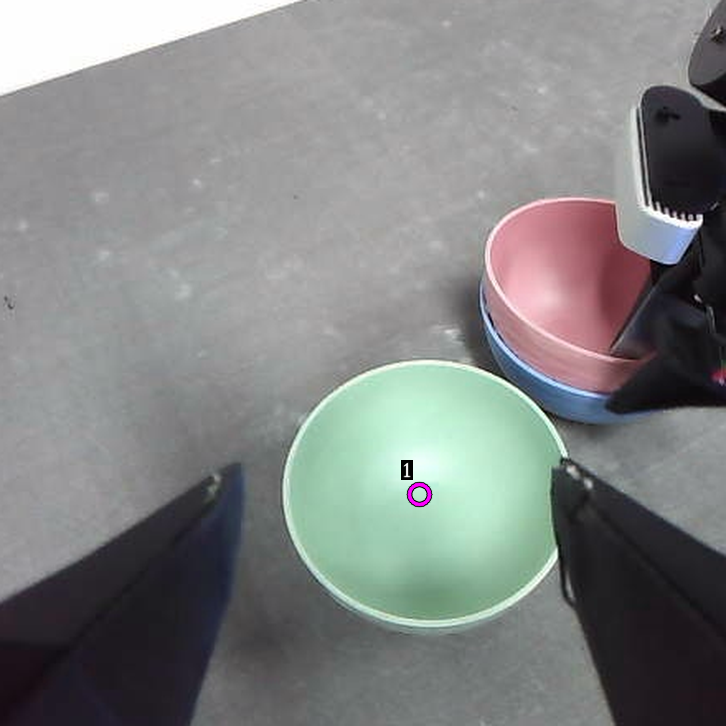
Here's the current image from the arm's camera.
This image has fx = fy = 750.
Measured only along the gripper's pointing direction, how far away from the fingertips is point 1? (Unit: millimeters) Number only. 273
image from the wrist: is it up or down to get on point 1 down
